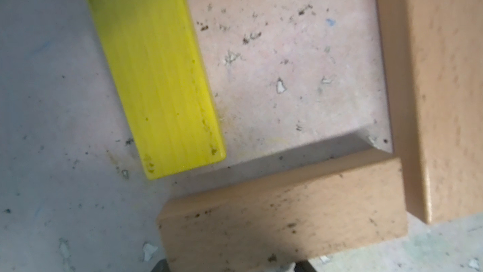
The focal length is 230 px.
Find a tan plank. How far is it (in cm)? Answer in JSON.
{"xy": [328, 207], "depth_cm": 8.0}
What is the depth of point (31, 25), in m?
0.08
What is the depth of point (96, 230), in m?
0.10
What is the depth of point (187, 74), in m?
0.07
